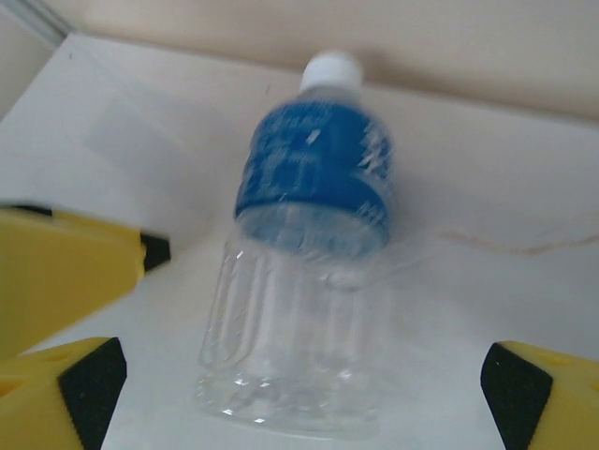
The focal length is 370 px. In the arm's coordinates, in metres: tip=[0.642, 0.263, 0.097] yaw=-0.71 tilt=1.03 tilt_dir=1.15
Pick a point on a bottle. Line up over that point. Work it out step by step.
Bottle: at (285, 353)
Spot straight below the gripper: (374, 381)
Gap right in the picture ≈ -0.041 m
Gap up in the picture ≈ 0.014 m
Picture right, in the arm's axes = (cos(yaw), sin(yaw)) = (cos(-0.71), sin(-0.71)) = (0.758, -0.652)
Picture up, in the arm's axes = (-sin(yaw), cos(yaw)) = (0.652, 0.758)
Move = gap right × picture right + gap up × picture up = -0.041 × (0.758, -0.652) + 0.014 × (0.652, 0.758) = (-0.022, 0.037) m
New position = tip + move = (0.642, 0.263) + (-0.022, 0.037) = (0.620, 0.300) m
Length of the move = √((-0.022)² + 0.037²) = 0.043 m
Lined up before moving (within 0.02 m)? 0.043 ≥ 0.02, so no
